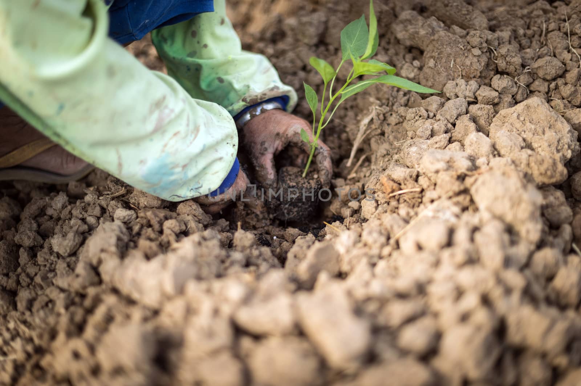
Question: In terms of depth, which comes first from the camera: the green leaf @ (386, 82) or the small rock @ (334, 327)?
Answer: The small rock.

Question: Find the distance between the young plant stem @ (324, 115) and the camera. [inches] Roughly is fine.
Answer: Approx. 20 in.

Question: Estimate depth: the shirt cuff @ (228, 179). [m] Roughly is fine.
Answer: Approx. 0.49 m.

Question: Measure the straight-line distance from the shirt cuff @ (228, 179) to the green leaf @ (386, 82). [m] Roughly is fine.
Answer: Approx. 0.20 m.

